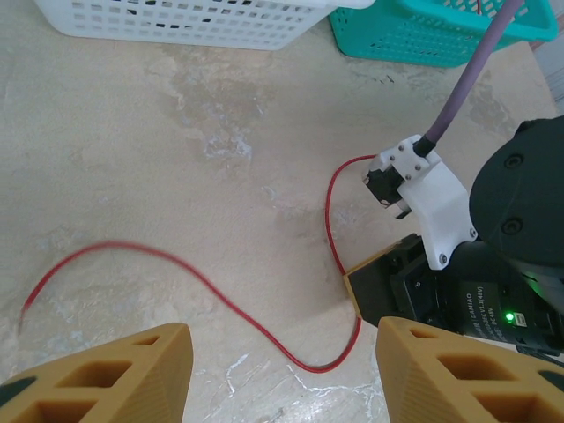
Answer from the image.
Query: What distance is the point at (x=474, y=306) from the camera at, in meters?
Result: 0.182m.
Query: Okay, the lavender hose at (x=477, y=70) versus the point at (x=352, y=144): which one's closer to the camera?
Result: The lavender hose at (x=477, y=70).
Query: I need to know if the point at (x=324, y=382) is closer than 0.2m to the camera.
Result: No.
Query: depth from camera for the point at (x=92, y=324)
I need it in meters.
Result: 0.211m.
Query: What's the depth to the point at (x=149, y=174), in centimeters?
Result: 25.2cm.
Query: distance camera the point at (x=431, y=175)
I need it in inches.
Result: 8.1in.
